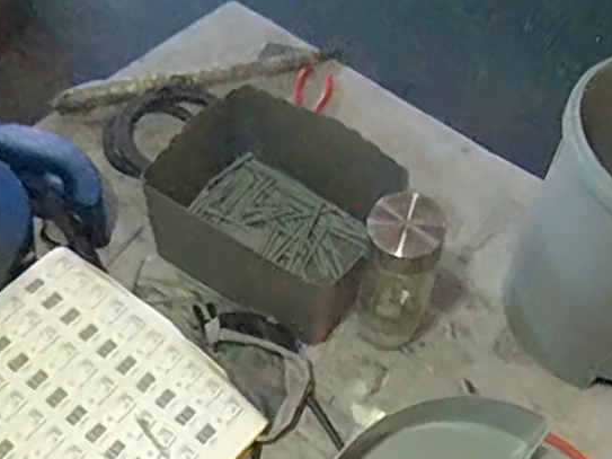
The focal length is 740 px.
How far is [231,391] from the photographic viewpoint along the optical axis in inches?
26.82

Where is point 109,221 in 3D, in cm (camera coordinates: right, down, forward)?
(-21.5, -0.9, 81.8)

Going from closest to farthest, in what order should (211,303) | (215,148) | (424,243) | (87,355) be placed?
(424,243) < (87,355) < (211,303) < (215,148)

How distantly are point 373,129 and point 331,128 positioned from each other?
18.1cm

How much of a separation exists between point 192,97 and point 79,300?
346 mm

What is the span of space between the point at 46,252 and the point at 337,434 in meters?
0.342

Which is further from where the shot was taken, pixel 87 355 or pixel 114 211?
pixel 114 211

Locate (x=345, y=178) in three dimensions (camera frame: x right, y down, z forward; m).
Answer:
(0.043, -0.055, 0.806)

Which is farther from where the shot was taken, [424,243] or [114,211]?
[114,211]

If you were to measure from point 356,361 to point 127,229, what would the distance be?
29.2cm

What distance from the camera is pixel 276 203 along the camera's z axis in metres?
0.846

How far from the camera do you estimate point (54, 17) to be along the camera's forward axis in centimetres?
223.8

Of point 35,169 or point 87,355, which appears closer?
point 87,355

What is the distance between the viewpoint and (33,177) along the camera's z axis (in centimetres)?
79.8

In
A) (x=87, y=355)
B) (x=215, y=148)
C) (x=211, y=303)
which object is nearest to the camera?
(x=87, y=355)

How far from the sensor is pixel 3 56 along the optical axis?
69.09 inches

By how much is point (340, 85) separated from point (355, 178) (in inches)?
8.79

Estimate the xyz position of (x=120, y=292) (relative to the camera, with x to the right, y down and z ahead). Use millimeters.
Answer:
(-181, 61, 726)

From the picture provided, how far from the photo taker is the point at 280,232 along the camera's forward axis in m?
0.829

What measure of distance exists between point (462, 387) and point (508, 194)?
30.7 centimetres

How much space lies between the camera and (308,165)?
82.3 centimetres

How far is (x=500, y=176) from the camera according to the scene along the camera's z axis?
932 millimetres

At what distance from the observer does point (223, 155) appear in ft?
2.786
